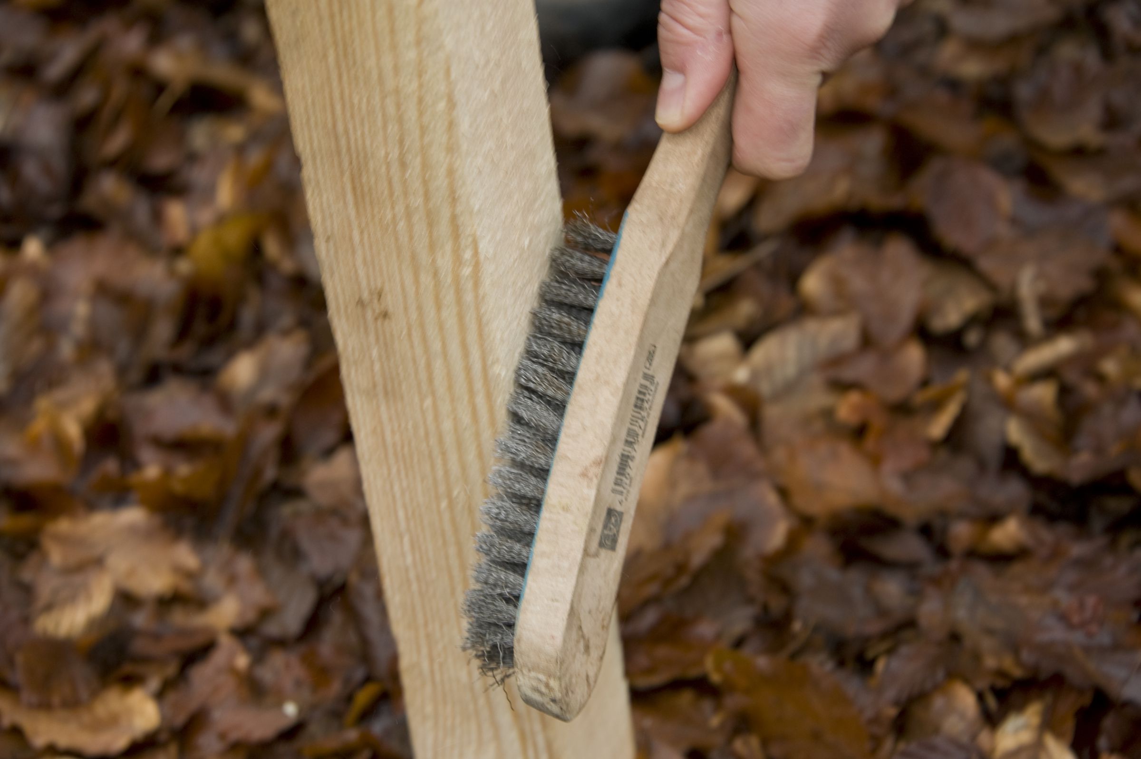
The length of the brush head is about 13.4 cm.
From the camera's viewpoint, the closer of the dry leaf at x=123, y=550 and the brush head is the brush head.
